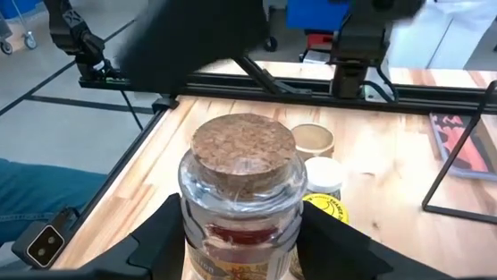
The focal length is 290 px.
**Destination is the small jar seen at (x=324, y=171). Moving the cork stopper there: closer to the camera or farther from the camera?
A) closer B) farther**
B

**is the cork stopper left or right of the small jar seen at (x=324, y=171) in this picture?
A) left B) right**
A

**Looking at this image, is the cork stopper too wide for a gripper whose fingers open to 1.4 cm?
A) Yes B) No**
A

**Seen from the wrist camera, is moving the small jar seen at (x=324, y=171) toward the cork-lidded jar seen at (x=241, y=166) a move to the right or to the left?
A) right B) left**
B

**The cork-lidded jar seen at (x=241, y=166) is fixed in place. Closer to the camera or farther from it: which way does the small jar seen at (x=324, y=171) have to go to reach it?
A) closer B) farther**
A

